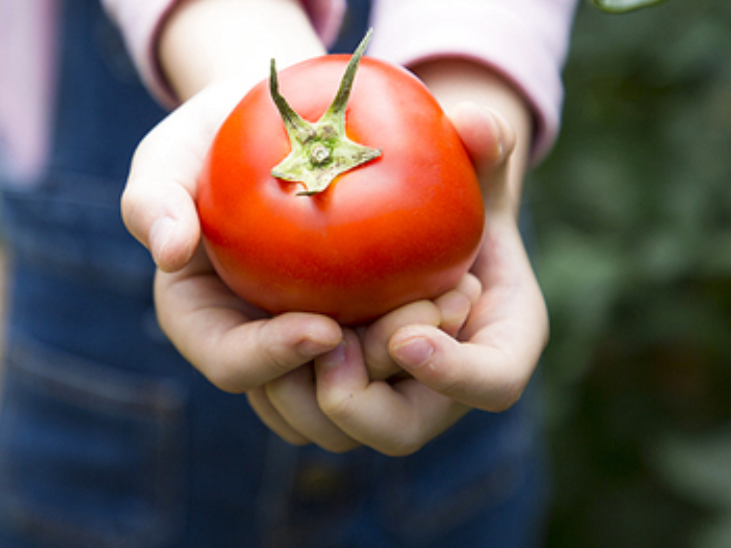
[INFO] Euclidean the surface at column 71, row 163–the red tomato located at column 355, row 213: 22.5 cm
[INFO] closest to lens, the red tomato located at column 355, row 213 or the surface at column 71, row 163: The red tomato located at column 355, row 213
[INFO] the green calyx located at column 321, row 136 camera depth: 40.3 cm
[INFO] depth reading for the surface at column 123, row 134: 58.7 cm
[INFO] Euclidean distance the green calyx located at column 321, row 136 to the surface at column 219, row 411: 22.4 cm
